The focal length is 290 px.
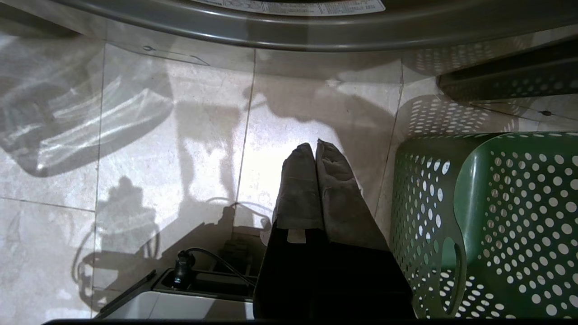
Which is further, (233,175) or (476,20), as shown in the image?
(233,175)

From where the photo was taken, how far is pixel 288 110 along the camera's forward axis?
66.3 centimetres

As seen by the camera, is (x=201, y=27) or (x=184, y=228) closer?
(x=201, y=27)

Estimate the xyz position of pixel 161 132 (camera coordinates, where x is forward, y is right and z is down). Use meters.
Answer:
(0.673, -0.296, -0.075)

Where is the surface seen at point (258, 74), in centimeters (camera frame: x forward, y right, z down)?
(65.2, -6.9, -20.2)

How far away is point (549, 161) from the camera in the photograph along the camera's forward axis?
530 millimetres

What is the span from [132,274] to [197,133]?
40.5cm

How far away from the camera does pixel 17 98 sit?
66.3cm

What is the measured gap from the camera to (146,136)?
67.6 cm

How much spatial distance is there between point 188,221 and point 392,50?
0.593m

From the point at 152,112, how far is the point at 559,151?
32.27 inches

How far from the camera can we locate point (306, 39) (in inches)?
13.42

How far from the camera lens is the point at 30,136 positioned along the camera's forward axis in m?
0.678

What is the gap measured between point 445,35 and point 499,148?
18.72 inches

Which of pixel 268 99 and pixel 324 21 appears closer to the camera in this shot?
pixel 324 21

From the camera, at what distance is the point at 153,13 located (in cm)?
32.6

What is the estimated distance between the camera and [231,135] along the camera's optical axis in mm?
673
